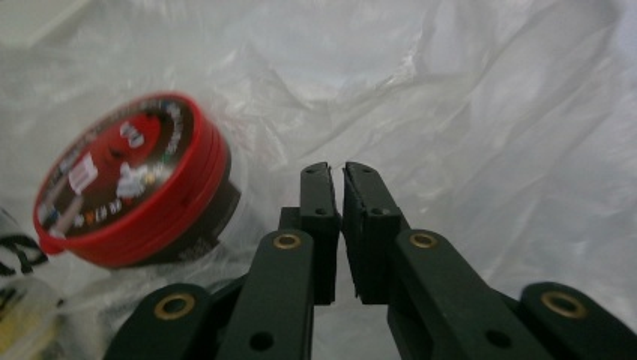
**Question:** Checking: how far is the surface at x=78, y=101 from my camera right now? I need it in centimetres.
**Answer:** Around 23.2 cm.

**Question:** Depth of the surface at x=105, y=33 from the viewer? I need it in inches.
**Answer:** Close to 9.5 in.

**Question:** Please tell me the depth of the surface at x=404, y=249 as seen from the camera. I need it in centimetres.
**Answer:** It's about 6.7 cm away.

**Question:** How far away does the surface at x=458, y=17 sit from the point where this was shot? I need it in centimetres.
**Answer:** The depth is 20.7 cm.

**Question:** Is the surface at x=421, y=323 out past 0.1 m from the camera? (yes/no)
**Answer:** No.

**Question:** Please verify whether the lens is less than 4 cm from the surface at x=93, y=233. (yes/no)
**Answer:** No.

